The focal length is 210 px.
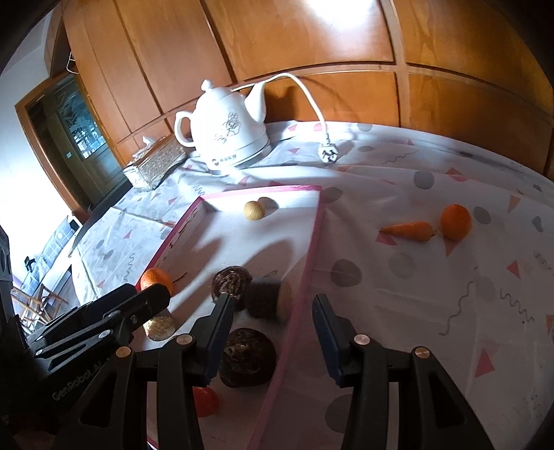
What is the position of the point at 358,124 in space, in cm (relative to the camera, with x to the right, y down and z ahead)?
(16.5, -22.1, 33.8)

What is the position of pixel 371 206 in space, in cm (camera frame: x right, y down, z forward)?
(11.7, -4.0, 23.1)

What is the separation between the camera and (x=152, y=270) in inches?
8.18

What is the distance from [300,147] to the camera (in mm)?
392

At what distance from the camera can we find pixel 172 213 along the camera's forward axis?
36.4 centimetres

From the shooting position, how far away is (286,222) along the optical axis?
25.0 centimetres

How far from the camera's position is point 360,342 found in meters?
0.07

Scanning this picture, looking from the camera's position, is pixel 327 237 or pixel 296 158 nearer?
pixel 327 237

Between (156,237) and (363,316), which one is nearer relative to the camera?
(363,316)

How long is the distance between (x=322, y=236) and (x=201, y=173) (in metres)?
0.34

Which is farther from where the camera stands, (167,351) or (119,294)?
(119,294)

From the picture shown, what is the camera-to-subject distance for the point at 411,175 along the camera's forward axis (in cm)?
23.4

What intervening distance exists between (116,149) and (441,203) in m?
1.59

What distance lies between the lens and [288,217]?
25.5cm

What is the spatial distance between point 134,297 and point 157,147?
0.55m

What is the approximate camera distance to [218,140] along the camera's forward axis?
357 millimetres

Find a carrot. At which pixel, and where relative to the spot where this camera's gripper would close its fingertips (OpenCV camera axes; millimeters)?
(409, 231), offset (140, -46, 57)
